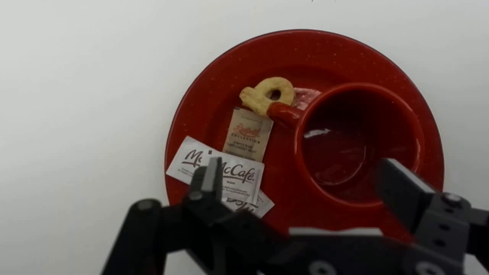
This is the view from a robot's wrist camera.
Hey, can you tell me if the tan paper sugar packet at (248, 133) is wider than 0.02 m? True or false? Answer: True
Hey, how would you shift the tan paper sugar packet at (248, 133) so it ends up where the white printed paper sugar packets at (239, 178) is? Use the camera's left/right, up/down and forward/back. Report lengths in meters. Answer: 0.009 m to the left, 0.043 m down and 0.012 m back
